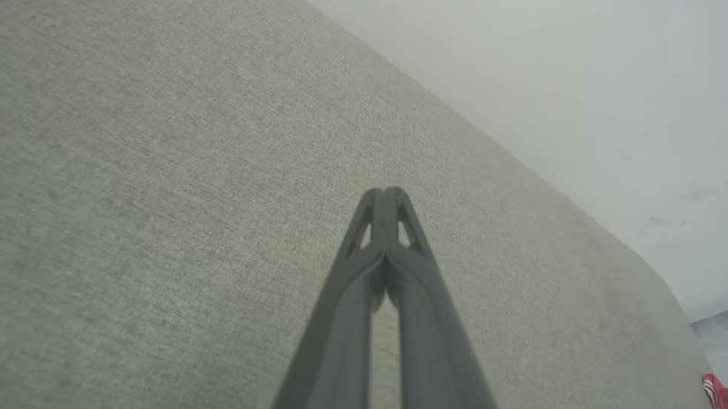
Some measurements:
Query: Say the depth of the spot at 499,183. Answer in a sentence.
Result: The spot at 499,183 appears at a camera distance of 38.5 centimetres.
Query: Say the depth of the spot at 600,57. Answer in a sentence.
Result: The spot at 600,57 appears at a camera distance of 54.6 centimetres.
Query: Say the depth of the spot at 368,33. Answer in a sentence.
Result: The spot at 368,33 appears at a camera distance of 59.6 centimetres.
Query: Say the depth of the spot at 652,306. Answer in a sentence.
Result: The spot at 652,306 appears at a camera distance of 45.6 centimetres.
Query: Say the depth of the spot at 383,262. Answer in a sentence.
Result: The spot at 383,262 appears at a camera distance of 8.0 centimetres.
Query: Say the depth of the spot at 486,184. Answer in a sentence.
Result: The spot at 486,184 appears at a camera distance of 36.5 centimetres.
